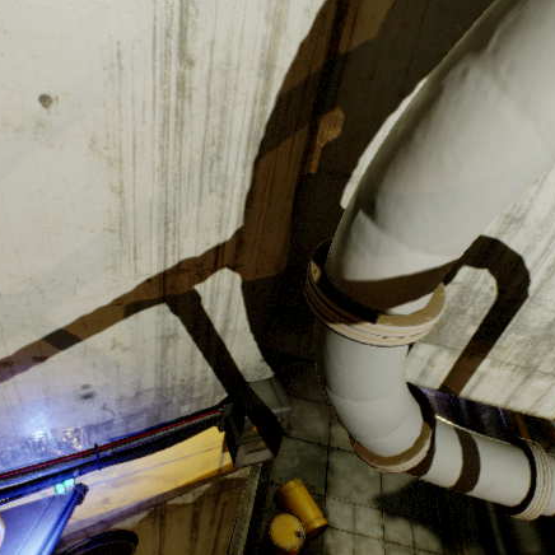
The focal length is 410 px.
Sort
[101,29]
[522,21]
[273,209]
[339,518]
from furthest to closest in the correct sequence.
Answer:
[339,518] > [273,209] > [101,29] > [522,21]

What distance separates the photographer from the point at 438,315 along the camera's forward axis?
68.3 inches

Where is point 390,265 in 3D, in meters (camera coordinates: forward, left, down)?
(1.54, -0.43, -0.04)

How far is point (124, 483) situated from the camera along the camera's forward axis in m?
3.65

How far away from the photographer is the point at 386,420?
91.2 inches

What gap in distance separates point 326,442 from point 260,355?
8.87 metres

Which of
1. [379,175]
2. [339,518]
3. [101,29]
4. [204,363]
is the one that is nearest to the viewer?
[379,175]

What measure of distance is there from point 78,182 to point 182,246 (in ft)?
2.17

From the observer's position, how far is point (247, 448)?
358cm

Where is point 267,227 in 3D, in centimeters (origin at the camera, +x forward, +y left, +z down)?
(271, 6, -31)

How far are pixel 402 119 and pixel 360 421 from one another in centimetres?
163

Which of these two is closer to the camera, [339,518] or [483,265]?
[483,265]

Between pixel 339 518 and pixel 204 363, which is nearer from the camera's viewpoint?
pixel 204 363

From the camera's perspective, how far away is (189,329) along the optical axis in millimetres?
2920

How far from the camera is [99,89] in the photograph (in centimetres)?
189

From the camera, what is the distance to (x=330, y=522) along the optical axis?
929 cm

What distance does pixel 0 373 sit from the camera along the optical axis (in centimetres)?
246

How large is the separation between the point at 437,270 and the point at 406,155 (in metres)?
0.45

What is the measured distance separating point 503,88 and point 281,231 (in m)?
1.73

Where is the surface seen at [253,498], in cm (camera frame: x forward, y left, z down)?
(944, 57, 539)

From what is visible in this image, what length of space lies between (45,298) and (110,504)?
8.31ft

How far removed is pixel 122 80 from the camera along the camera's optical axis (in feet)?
6.28

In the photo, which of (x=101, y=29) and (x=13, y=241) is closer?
(x=101, y=29)
